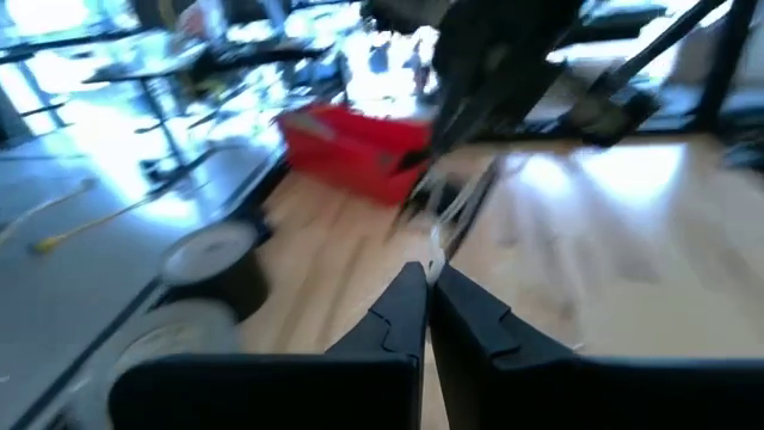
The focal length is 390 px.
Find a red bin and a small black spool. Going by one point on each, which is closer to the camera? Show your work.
Red bin: pixel (349, 147), depth ≈ 56.8 cm
Small black spool: pixel (210, 266), depth ≈ 41.2 cm
Compare the depths: 41.2 < 56.8
Answer: small black spool
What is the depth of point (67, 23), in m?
3.337
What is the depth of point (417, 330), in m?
0.067
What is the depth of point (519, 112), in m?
0.236
